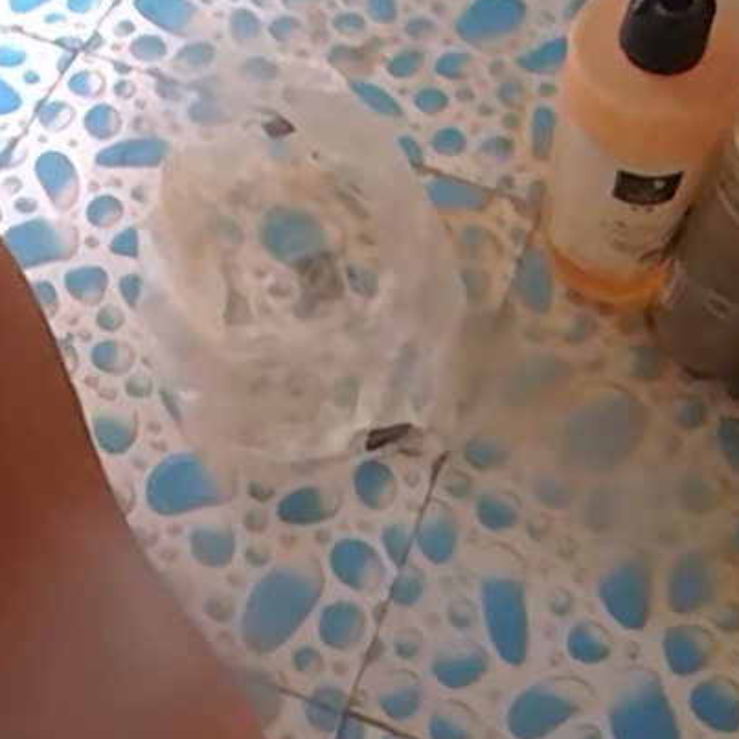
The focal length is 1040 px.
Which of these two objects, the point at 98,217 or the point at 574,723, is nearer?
the point at 574,723

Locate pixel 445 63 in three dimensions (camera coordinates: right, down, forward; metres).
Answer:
(0.048, -0.193, 0.649)

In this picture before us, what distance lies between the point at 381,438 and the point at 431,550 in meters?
0.063

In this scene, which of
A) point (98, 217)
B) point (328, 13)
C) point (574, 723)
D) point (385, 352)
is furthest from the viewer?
point (328, 13)

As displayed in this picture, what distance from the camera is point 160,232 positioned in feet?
1.824

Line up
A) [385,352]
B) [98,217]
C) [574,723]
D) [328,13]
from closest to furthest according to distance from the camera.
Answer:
1. [574,723]
2. [385,352]
3. [98,217]
4. [328,13]

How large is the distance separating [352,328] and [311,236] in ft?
0.231

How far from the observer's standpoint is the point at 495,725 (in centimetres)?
48.9

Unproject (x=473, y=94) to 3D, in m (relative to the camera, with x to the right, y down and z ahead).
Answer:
(0.065, -0.173, 0.646)

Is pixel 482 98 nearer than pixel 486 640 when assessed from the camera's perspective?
No

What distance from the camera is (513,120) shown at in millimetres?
637

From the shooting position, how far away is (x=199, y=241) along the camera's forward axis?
60.1 centimetres

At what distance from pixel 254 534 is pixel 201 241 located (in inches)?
6.87

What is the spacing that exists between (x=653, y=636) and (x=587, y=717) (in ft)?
0.169

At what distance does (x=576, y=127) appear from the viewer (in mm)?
464

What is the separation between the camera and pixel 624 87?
1.437 feet

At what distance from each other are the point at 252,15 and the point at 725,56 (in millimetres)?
348

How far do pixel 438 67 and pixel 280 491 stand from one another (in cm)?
29.0

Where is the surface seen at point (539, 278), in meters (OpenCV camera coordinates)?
(0.098, -0.052, 0.595)

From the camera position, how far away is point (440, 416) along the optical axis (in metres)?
0.520

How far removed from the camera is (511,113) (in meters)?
0.640

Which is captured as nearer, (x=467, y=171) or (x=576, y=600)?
(x=576, y=600)

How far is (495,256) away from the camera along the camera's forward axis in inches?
23.84
